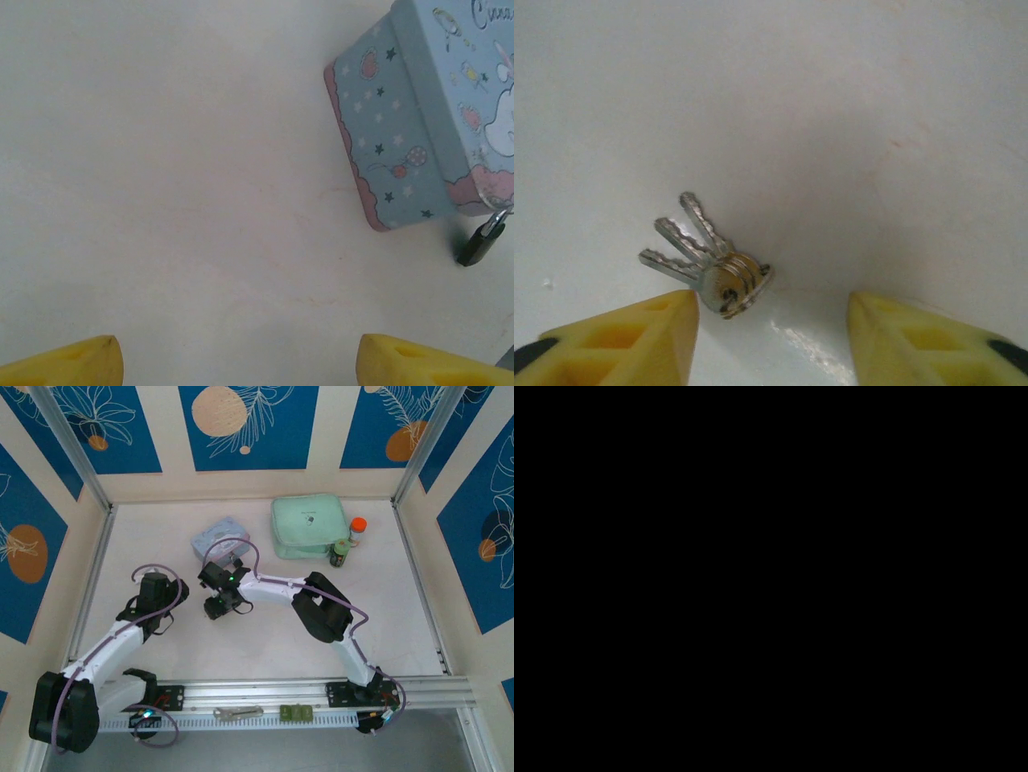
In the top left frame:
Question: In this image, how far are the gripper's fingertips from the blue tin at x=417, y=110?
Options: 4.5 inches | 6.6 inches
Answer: 6.6 inches

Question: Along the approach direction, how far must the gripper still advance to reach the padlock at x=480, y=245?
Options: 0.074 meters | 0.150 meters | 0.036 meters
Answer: 0.150 meters

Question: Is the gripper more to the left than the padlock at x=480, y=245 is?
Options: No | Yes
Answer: Yes

